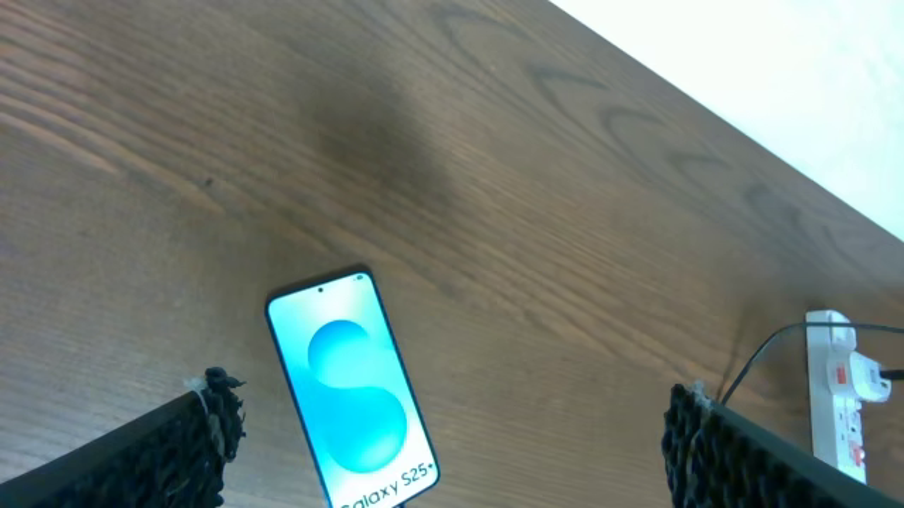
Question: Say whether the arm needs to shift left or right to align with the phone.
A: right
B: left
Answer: B

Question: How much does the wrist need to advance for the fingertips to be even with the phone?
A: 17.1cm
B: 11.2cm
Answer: A

